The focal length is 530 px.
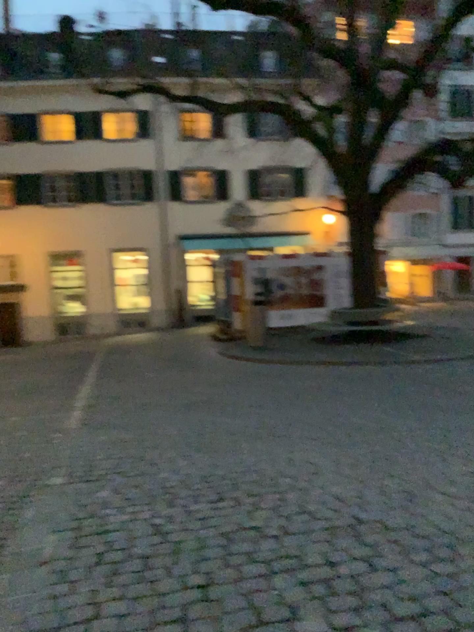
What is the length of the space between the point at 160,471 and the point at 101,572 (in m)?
1.44

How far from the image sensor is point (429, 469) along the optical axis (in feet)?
12.7

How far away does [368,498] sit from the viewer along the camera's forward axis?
339 centimetres

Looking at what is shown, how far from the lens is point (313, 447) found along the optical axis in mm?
4516

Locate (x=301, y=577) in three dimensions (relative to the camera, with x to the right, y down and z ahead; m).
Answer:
(0.31, 1.27, 2.49)

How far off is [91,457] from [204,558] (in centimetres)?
210

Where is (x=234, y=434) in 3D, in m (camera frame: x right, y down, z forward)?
(-0.01, 1.18, 4.97)

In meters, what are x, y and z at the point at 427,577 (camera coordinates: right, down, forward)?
(0.89, 1.25, 2.45)

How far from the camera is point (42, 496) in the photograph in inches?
146

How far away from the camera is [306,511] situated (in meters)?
3.24

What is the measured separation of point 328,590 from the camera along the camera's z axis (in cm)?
238

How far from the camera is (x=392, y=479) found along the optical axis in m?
3.71

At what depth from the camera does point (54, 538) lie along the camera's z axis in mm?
3057

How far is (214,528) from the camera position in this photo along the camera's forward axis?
3061mm
